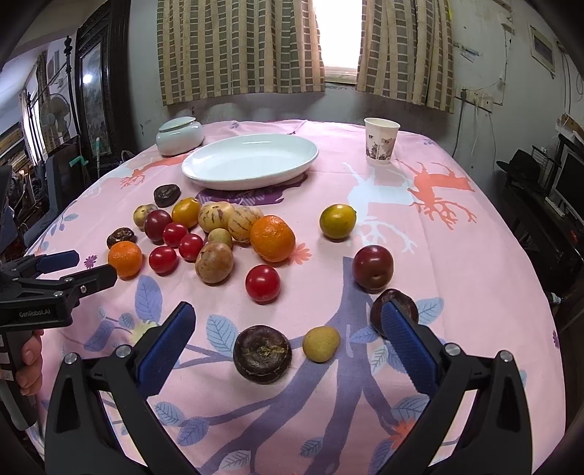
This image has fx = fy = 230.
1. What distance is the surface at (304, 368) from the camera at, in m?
About 0.146 meters
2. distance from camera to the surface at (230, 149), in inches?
About 18.3 inches
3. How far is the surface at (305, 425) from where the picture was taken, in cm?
About 11.1 centimeters
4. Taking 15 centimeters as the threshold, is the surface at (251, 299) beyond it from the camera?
Yes
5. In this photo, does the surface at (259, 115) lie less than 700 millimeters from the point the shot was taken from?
No
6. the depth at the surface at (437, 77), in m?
About 0.609 meters
